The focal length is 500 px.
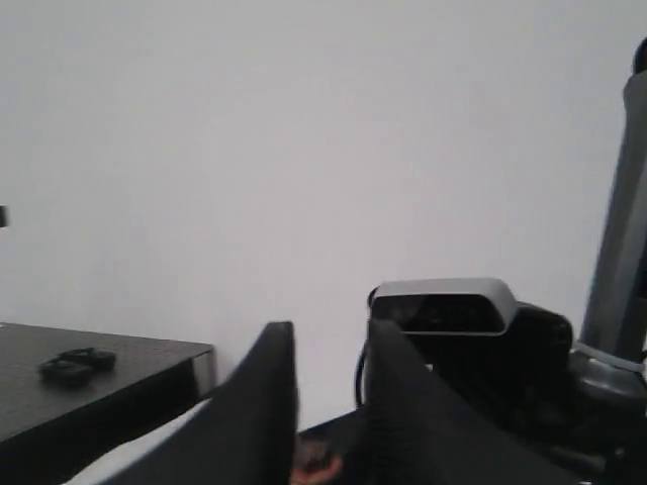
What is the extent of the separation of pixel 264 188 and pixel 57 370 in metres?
0.398

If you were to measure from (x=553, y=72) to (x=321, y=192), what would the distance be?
36.0cm

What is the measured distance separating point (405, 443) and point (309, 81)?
744 millimetres

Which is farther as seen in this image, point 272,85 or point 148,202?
point 148,202

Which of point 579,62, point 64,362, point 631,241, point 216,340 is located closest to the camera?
point 631,241

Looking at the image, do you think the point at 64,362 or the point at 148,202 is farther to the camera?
the point at 148,202

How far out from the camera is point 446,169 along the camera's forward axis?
714 millimetres

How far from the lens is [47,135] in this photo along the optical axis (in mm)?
965

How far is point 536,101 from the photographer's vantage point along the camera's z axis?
2.185 feet

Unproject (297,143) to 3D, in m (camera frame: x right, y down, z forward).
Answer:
(-0.042, -0.122, 0.790)

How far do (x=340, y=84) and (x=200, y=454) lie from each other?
0.731m

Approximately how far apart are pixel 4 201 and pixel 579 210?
41.22 inches

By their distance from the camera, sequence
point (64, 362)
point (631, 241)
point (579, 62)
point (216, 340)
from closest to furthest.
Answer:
point (631, 241), point (579, 62), point (64, 362), point (216, 340)

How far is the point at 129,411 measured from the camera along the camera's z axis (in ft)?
2.305

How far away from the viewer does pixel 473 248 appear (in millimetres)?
711

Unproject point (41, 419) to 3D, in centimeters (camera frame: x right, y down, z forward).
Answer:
(-33.4, 23.6, 59.6)

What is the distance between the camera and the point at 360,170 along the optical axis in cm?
75.9

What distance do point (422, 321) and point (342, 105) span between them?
0.570m

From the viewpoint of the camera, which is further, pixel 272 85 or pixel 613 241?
pixel 272 85

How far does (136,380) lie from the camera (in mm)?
723

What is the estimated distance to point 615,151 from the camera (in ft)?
2.087

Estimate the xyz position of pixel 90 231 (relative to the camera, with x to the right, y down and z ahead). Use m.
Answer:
(-0.444, 0.021, 0.955)

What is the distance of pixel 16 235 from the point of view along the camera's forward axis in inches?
40.19
